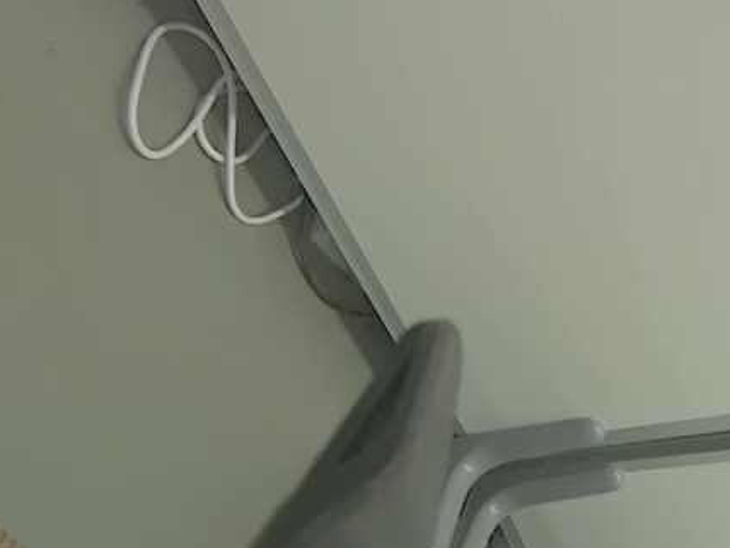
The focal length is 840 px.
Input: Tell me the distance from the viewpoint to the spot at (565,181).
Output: About 75 cm
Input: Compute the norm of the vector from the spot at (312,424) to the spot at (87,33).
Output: About 41 cm
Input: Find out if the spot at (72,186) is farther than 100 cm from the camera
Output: No
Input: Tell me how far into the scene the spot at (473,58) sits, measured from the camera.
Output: About 72 cm
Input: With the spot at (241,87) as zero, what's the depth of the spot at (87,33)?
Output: About -13 cm
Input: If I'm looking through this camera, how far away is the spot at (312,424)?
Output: About 90 cm
